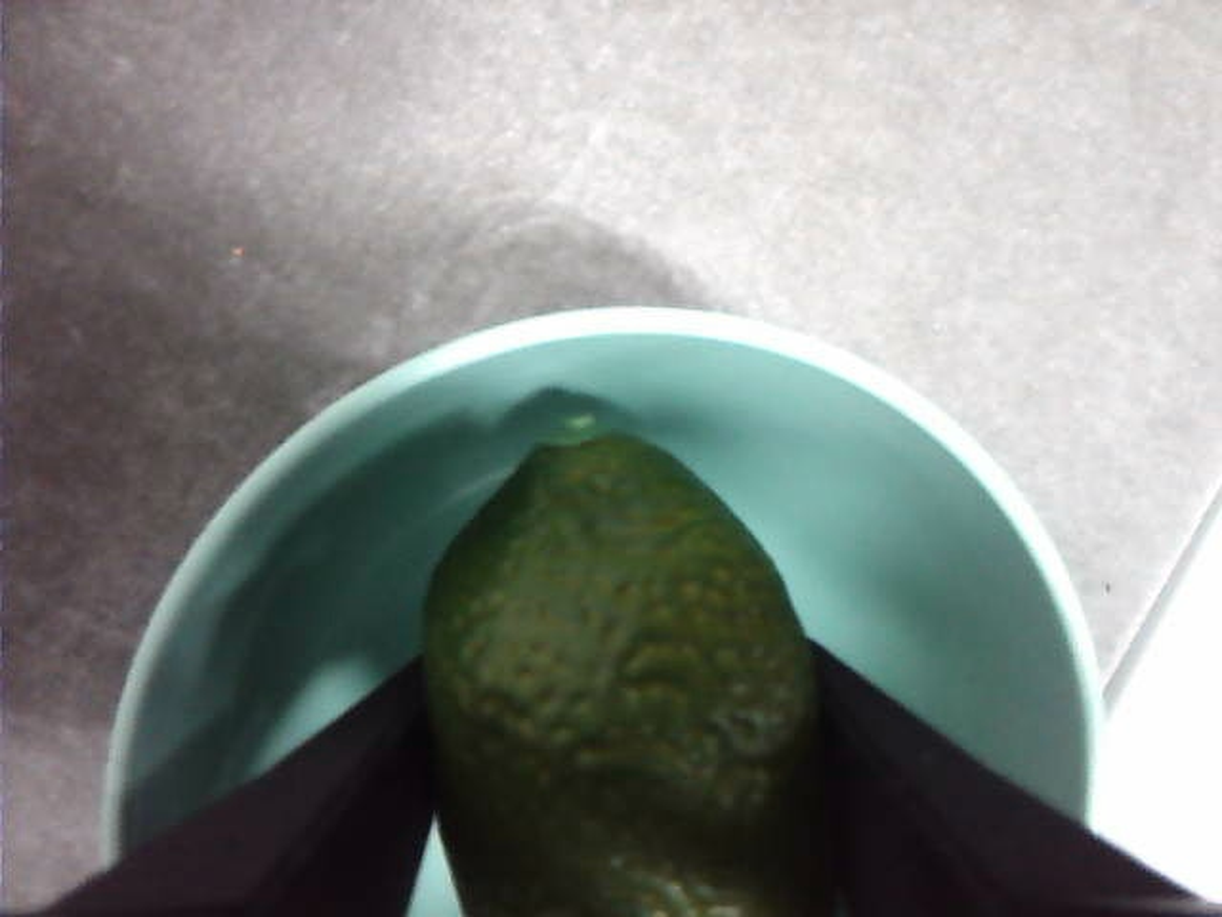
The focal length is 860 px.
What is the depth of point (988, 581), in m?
0.121
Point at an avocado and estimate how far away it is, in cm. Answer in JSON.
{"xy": [621, 677], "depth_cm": 8.8}
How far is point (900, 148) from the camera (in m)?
0.167
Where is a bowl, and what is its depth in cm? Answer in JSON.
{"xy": [923, 572], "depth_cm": 13.0}
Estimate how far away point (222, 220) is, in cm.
14.9
